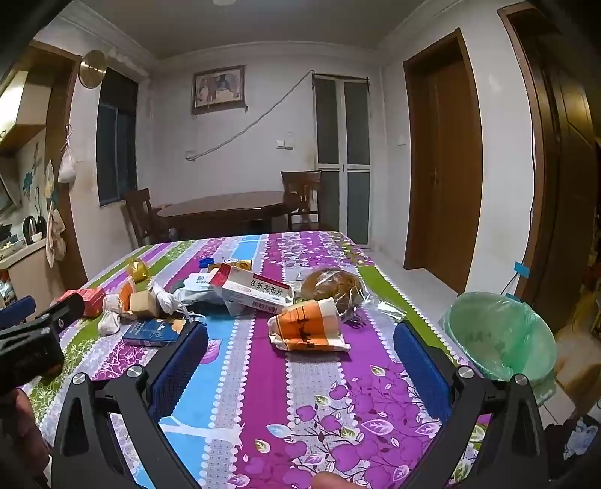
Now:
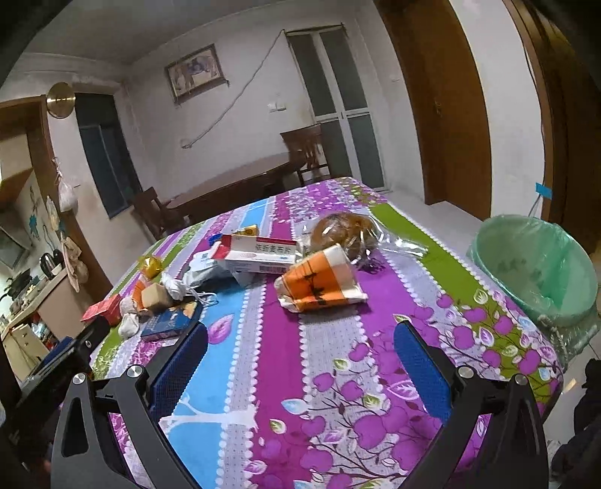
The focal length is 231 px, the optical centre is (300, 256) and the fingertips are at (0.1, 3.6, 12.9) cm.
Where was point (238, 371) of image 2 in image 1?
[224, 392]
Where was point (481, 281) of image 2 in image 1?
[449, 347]
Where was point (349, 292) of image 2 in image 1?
[334, 341]
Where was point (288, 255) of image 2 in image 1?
[279, 297]
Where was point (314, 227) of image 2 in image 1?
[307, 276]
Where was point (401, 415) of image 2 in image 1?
[372, 446]
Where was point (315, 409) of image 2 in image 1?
[297, 435]
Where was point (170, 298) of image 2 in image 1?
[159, 309]
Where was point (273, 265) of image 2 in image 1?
[266, 303]
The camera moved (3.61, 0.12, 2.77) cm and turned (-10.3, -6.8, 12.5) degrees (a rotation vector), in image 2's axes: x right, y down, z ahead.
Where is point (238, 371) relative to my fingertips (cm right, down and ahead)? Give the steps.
In image 1: (224, 392)
Lens distortion: large, but it mostly cancels out here
With the camera's turn undone = (224, 392) rotated by (10.3, 6.8, -12.5) degrees = (282, 347)
Disparity in x = 282 - 238 = 44 px
Pixels from centre = 282 - 300 = -18 px
Depth = (focal length * move right - pixels from centre * move ahead) / disparity = (231 * 3.61 - (-18) * 2.77) / 44 = (833.91 - (-49.86)) / 44 = 883.77 / 44 = 20.1 cm
Right of the camera ≈ -6.1 cm
Down from the camera ≈ 11.2 cm
Offset = (right, down, depth) - fingertips = (-6.1, 11.2, 20.1) - (0.1, 3.6, 12.9) = (-6.2, 7.6, 7.2) cm
Between the fingers? no
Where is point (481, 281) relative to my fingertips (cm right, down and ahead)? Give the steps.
In image 1: (449, 347)
Lens distortion: too large to triangulate
Depth ≈ 19.7 cm
Right of the camera ≈ 20.2 cm
Down from the camera ≈ 2.8 cm
Offset = (right, down, depth) - fingertips = (20.2, 2.8, 19.7) - (0.1, 3.6, 12.9) = (20.1, -0.8, 6.8) cm
Between the fingers? no
